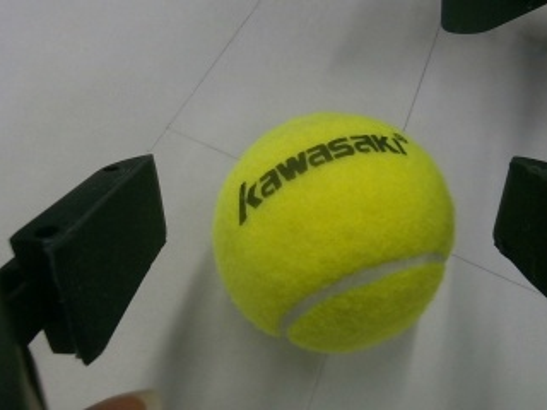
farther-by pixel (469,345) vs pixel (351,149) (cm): 4.8
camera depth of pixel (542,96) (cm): 19.0
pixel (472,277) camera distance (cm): 14.2
